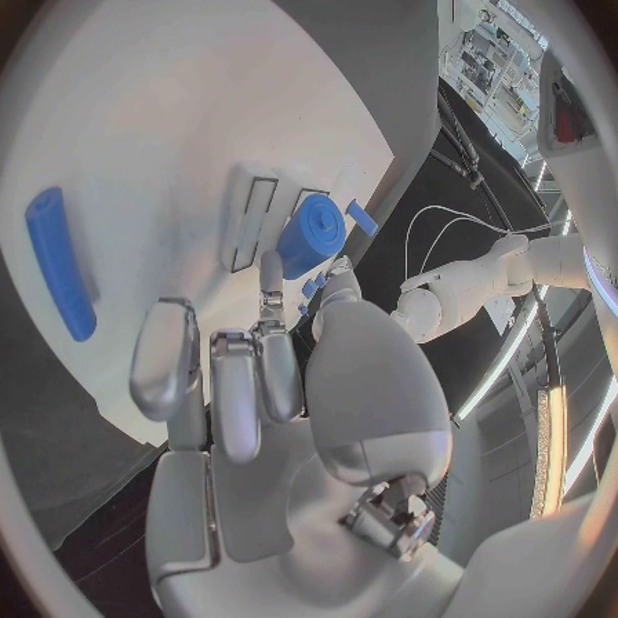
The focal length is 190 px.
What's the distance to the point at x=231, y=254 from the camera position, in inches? 4.3 in
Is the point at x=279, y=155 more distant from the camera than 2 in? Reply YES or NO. YES
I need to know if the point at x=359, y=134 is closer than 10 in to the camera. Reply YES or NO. YES
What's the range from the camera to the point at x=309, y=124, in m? 0.095 m
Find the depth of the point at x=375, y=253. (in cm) 74.3 cm
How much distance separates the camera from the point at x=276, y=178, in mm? 93 mm
